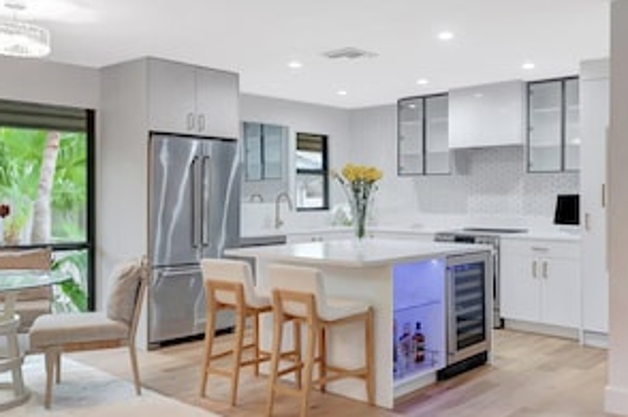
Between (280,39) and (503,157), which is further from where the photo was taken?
(503,157)

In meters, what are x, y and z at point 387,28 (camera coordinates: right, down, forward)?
(0.53, -1.27, 4.51)

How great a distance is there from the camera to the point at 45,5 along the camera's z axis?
13.5ft

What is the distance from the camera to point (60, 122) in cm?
604

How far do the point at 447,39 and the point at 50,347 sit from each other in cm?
342

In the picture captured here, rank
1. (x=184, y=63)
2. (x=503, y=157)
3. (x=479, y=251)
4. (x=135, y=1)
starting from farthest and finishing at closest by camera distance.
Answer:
(x=503, y=157), (x=184, y=63), (x=479, y=251), (x=135, y=1)

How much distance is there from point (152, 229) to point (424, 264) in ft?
8.07

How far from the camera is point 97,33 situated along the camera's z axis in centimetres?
480

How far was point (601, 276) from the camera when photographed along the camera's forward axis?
5310 millimetres

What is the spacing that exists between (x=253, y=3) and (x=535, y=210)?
4150mm

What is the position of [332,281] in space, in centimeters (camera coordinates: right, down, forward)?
(14, 50, 446)

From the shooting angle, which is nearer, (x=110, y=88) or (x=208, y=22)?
(x=208, y=22)

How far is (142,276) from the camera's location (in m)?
4.43

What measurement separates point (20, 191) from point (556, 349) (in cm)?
483

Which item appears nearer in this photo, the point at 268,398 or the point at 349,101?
the point at 268,398

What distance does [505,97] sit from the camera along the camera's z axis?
654cm

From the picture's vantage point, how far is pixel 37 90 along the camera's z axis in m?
5.76

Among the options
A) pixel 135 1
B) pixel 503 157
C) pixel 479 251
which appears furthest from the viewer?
pixel 503 157

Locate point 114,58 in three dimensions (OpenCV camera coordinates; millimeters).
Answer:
(-1686, -1288, 5735)

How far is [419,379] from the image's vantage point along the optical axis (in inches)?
172

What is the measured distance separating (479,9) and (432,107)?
11.3ft

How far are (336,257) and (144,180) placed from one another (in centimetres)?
232

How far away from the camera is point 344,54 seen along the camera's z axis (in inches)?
209
